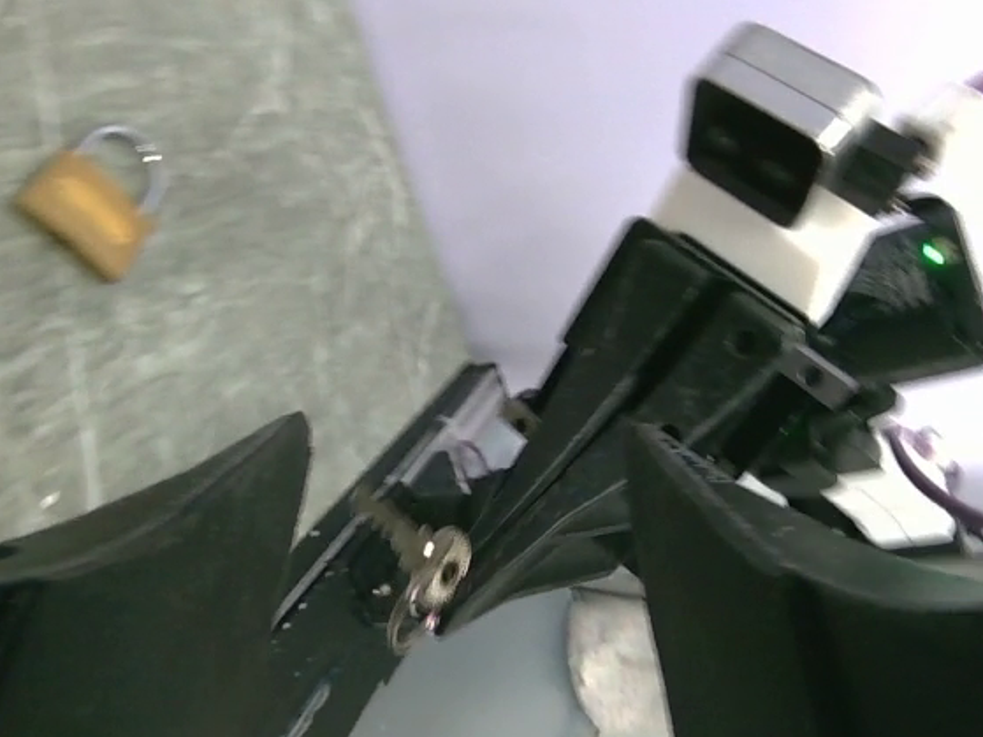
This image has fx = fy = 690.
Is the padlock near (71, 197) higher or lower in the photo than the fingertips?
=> higher
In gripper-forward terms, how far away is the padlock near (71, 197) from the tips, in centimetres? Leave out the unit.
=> 23
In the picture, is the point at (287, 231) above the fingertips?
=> yes
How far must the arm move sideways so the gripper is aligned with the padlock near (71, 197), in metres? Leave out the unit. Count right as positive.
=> -0.24
